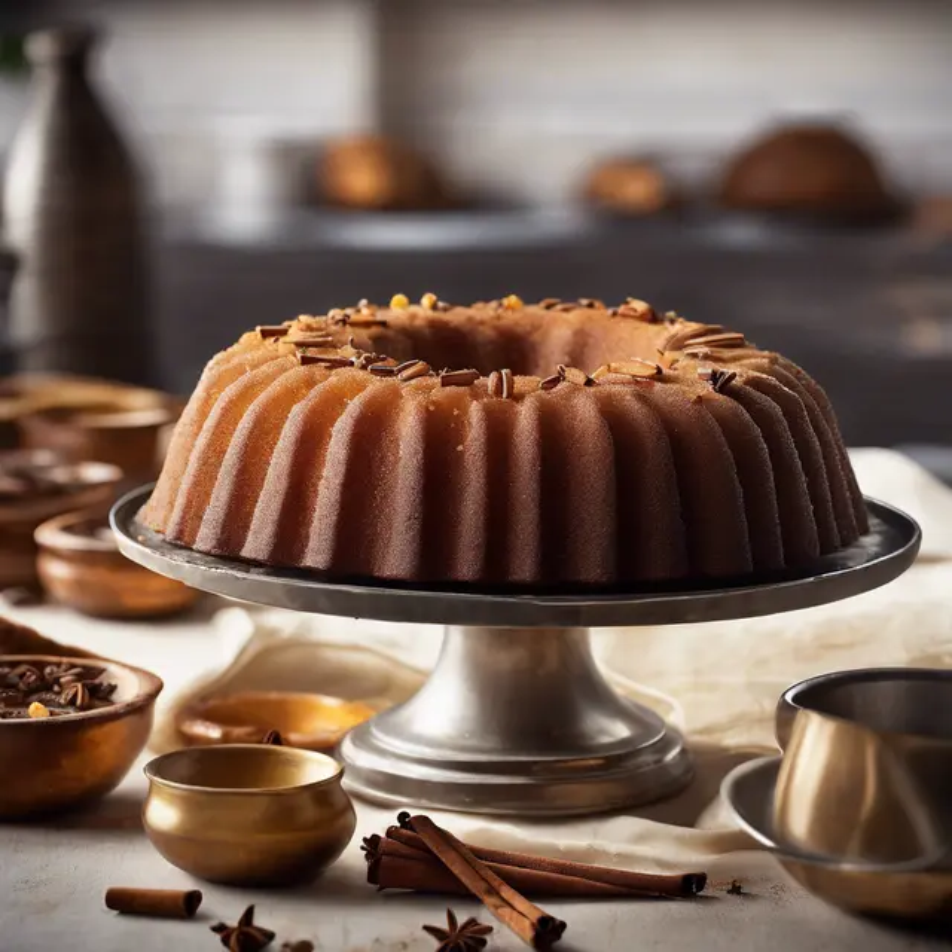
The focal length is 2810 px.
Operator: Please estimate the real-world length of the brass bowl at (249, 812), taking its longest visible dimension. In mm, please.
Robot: I'd say 67 mm.
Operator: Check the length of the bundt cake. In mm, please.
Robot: It measures roughly 230 mm.
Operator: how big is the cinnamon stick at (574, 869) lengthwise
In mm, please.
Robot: Roughly 101 mm at its longest.
